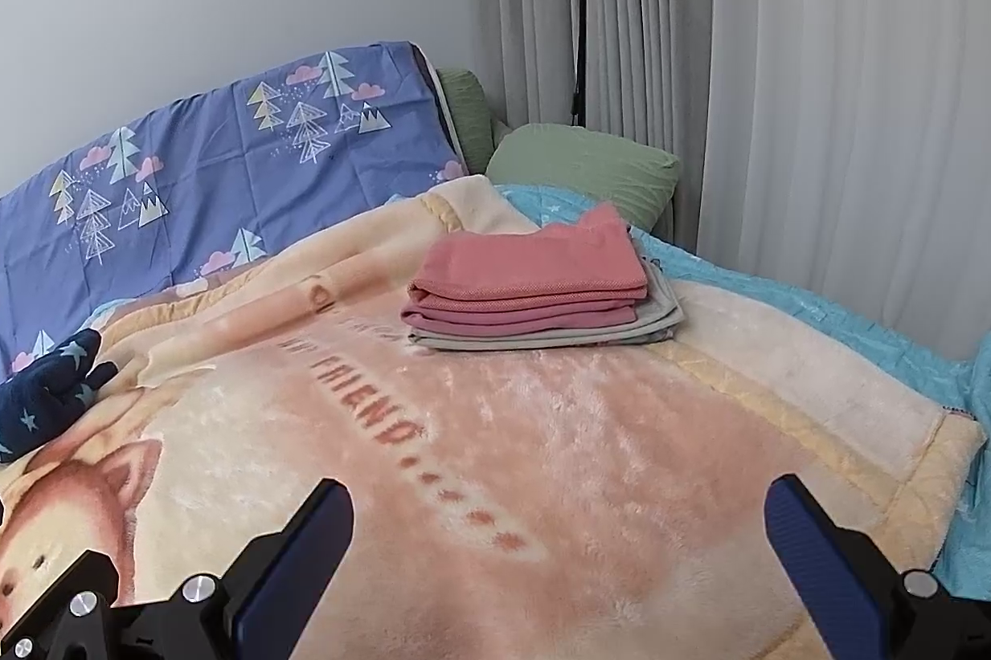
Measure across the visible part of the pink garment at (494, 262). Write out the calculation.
Physical span ≈ 18.3 cm
Endpoints: (420, 269), (634, 250)
Apparent span = √((634 − 420)² + (269 − 250)²) = 215 px
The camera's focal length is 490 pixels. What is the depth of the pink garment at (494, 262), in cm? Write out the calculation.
Distance = focal length × physical span ÷ apparent span = 490 × 18.3 ÷ 215 = 41.7 cm
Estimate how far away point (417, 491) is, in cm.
26.5
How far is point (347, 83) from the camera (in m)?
1.033
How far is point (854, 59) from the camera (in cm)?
59.3
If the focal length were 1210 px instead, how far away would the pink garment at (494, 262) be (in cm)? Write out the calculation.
Distance = focal length × physical span ÷ apparent span = 1210 × 18.3 ÷ 215 = 103.0 cm
